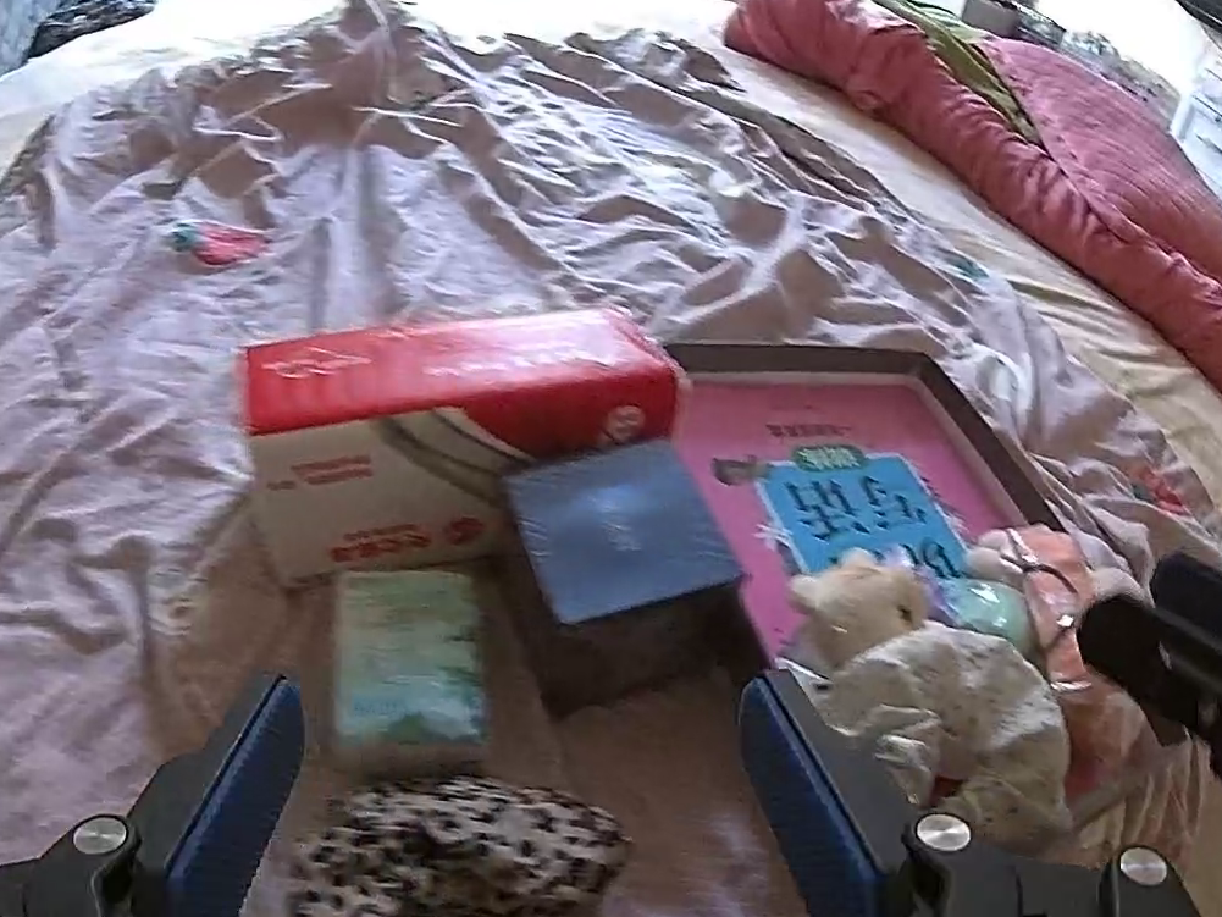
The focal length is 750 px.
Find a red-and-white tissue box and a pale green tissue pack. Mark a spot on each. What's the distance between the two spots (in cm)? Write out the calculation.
Red-and-white tissue box: pixel (388, 438), depth ~ 26.9 cm
Pale green tissue pack: pixel (409, 708), depth ~ 24.0 cm
Difference in the image plane ~ 9.2 cm
Depth difference = 26.9 - 24.0 = 2.9 cm
Total distance = sqrt(difference in the image plane**2 + depth difference**2) = sqrt(9.2**2 + 2.9**2) = 9.6 cm
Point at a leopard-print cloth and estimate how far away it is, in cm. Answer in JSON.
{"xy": [402, 862], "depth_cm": 20.3}
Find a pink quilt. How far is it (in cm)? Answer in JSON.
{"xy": [1107, 195], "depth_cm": 68.8}
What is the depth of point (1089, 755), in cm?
25.4
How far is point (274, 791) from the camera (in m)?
0.10
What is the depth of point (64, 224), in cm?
46.2
